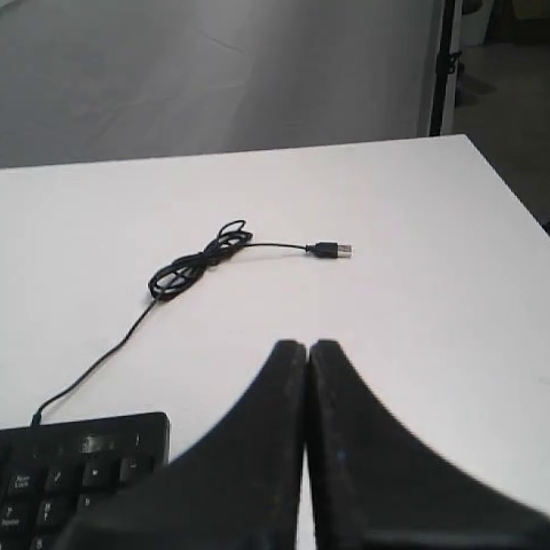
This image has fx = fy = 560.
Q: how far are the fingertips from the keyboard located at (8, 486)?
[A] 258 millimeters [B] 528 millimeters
[A]

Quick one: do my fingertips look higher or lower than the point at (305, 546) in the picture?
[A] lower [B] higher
[B]

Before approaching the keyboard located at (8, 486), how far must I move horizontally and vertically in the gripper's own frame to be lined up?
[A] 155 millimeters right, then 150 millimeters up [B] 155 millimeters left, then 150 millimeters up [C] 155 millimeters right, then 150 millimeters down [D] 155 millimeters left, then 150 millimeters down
[D]

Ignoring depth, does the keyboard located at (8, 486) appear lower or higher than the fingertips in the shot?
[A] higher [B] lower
[B]

